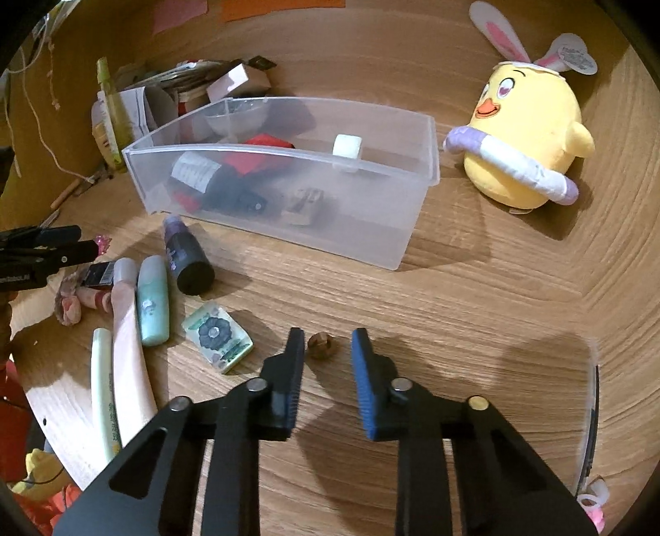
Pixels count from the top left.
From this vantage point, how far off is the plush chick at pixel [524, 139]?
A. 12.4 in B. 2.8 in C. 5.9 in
C
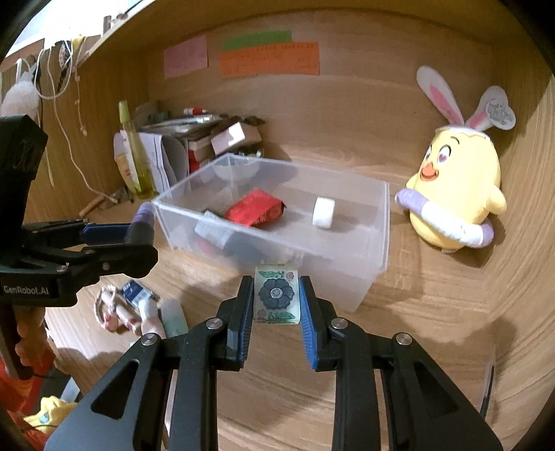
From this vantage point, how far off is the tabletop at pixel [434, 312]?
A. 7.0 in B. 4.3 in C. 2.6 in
A
